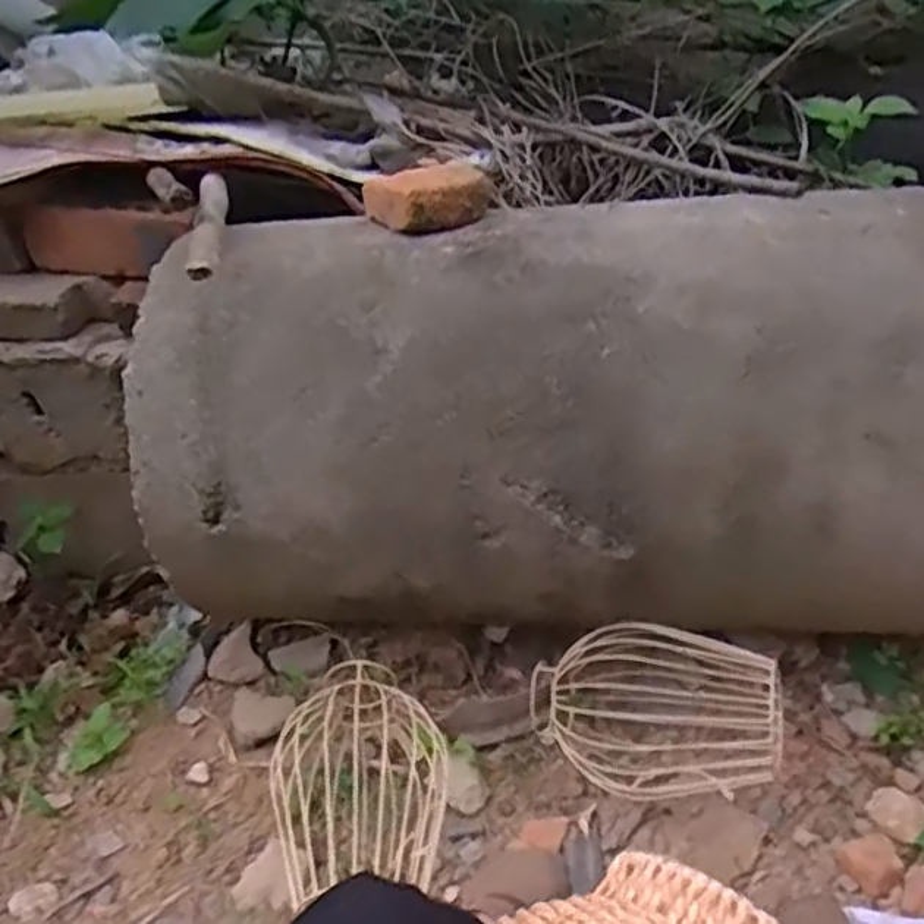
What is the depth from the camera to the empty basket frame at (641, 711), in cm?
98.4
